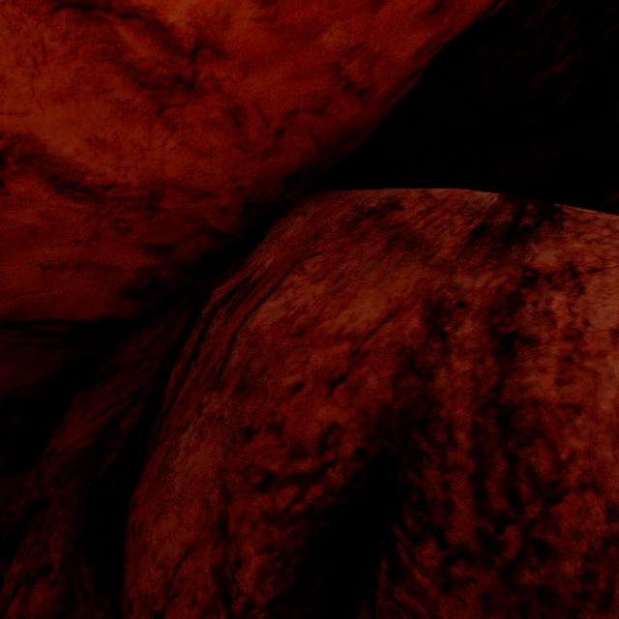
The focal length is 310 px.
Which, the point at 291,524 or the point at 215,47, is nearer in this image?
the point at 291,524

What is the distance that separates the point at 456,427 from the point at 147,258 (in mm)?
3490

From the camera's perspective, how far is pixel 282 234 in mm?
3453

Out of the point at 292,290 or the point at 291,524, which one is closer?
the point at 291,524

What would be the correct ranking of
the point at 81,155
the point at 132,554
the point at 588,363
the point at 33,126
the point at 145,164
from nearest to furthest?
1. the point at 588,363
2. the point at 132,554
3. the point at 33,126
4. the point at 81,155
5. the point at 145,164

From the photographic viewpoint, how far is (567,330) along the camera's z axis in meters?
1.63

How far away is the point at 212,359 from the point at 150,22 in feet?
7.79

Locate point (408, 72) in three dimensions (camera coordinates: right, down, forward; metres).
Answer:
(1.04, -2.48, 3.24)

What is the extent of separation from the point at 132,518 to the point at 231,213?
2961 millimetres

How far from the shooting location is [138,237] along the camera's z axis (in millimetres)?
3350

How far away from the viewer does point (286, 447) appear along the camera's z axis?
1754 millimetres

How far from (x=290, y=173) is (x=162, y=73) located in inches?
64.0

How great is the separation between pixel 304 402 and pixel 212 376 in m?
0.89

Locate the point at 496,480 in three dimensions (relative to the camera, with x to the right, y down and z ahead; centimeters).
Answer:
(79, 72, 131)

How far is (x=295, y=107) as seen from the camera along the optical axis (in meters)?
3.03

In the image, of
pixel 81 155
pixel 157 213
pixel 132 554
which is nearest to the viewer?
pixel 132 554

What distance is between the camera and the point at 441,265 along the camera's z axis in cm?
221

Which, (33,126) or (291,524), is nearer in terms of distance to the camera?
(291,524)

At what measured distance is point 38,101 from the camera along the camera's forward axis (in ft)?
7.10

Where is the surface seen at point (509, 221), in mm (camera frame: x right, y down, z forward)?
(1575, -698, 2441)

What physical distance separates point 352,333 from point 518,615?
1403 millimetres

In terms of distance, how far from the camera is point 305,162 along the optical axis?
3.67 metres

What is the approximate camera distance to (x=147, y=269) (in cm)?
365
